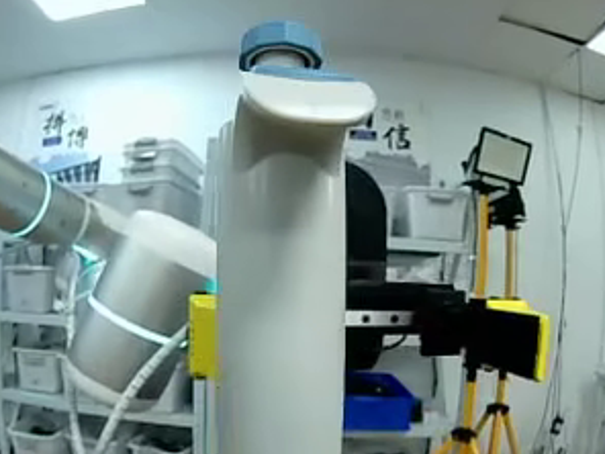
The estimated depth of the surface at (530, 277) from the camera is 7.7 feet.
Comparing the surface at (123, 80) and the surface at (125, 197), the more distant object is the surface at (123, 80).
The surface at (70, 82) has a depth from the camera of 8.5 feet.
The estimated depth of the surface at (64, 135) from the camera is 8.2 feet.
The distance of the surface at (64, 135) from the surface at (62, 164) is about 0.7 feet.
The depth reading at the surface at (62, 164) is 8.1 feet.
